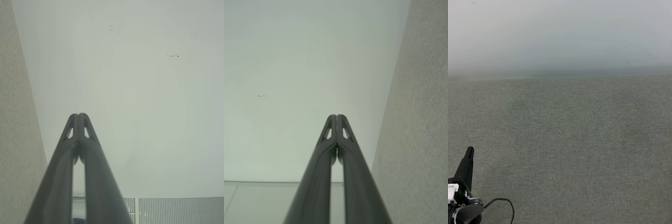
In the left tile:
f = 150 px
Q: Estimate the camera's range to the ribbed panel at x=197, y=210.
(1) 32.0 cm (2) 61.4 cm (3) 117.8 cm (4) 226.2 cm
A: (3)
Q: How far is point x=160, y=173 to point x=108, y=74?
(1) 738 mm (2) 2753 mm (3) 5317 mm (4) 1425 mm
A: (1)
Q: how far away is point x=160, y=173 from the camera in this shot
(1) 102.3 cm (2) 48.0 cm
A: (1)
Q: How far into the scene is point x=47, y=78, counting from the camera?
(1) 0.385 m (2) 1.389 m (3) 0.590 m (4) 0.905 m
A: (3)
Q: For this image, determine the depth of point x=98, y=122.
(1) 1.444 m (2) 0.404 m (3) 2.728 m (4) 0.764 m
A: (4)
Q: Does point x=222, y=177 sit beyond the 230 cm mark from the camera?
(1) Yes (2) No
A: (2)
